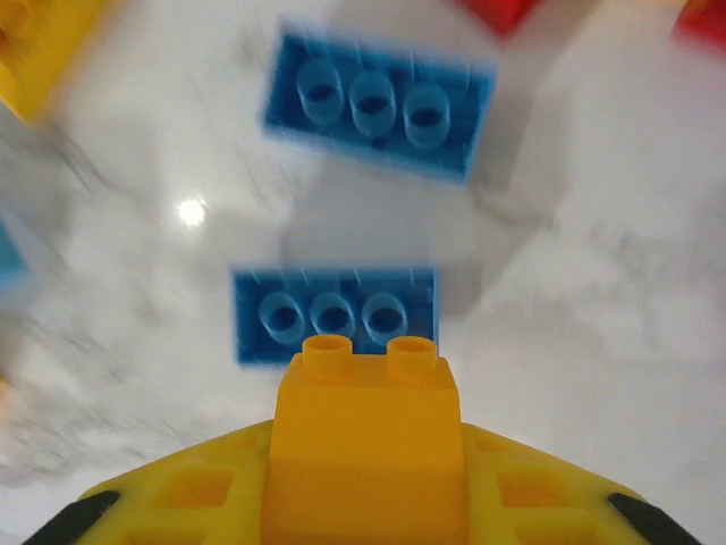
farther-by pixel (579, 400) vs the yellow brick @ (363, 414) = 7.1 centimeters
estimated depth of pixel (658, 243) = 14.1 centimeters
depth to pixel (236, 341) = 14.0 centimeters
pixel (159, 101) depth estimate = 16.1 centimeters
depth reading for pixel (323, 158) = 15.4 centimeters
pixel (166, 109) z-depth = 16.1 centimeters
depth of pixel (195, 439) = 17.3 centimeters
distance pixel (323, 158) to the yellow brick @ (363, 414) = 10.1 centimeters
